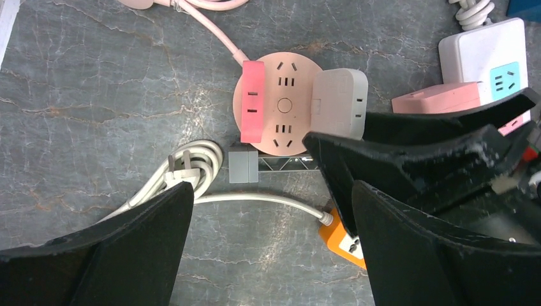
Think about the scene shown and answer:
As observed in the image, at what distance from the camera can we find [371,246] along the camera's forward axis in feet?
0.39

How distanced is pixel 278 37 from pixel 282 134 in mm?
101

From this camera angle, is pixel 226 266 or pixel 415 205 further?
pixel 226 266

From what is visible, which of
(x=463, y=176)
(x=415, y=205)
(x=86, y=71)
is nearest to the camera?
(x=463, y=176)

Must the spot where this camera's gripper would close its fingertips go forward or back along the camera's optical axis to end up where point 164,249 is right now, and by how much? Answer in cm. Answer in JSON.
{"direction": "back", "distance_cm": 3.9}

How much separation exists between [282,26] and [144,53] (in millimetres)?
140

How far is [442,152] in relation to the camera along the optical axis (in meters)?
0.13

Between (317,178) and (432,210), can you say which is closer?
(432,210)

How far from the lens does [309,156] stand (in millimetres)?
290

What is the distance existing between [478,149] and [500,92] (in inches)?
9.38

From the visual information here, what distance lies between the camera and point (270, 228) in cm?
32.0

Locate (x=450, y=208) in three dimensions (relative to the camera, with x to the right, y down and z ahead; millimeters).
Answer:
(90, 28, 140)

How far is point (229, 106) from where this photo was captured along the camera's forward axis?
29.0cm

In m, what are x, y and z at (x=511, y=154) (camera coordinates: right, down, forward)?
(0.099, 0.000, 0.115)

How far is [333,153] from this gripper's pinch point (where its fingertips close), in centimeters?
6.0

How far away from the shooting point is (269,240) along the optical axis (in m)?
0.32

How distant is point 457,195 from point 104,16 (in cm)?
31.9

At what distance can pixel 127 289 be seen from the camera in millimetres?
83

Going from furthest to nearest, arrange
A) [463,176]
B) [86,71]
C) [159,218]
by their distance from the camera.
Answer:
[86,71]
[463,176]
[159,218]

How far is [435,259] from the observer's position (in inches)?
2.86

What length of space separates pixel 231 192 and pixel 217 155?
0.142 ft

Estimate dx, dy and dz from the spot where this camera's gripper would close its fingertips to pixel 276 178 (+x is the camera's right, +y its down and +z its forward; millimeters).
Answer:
(4, 8, 161)

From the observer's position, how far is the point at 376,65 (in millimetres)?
302

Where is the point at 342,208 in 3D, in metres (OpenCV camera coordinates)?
(0.046, 0.037, 0.189)

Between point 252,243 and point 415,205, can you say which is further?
point 252,243

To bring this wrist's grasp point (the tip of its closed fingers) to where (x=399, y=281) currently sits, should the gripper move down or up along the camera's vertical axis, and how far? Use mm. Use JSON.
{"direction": "down", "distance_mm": 25}

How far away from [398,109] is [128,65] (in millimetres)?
281
